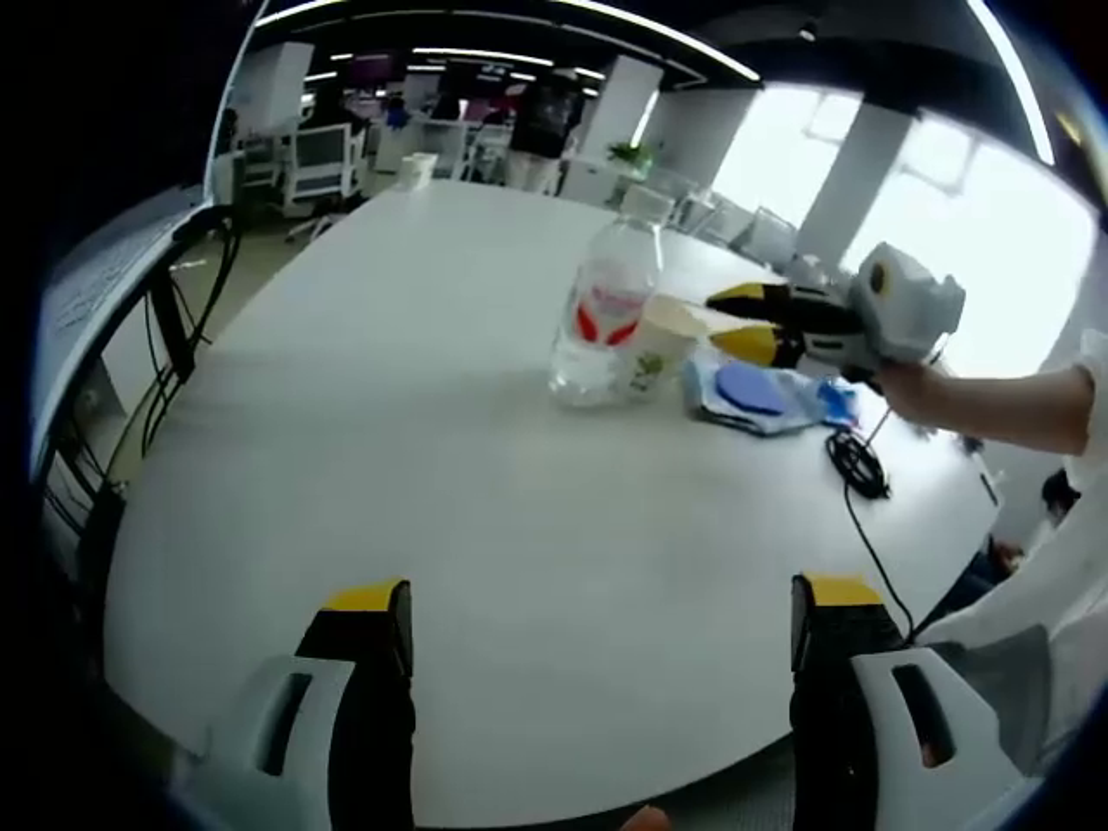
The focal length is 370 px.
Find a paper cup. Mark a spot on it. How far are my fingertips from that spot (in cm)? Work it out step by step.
Where the fingertips would meet: pixel (582, 568), depth ~ 12.4 cm
Paper cup: pixel (667, 333), depth ~ 28.5 cm
Forward = object depth - fingertip depth = 28.5 - 12.4 = 16.1 cm
Right of the fingertips ~ 6.5 cm
Down from the fingertips ~ -12.6 cm
Total distance = sqrt(forward**2 + right**2 + down**2) = sqrt(16.1**2 + 6.5**2 + (-12.6)**2) = 21.5 cm
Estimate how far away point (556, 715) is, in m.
0.14
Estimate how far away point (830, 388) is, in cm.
47.0
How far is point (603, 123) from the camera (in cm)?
409.5
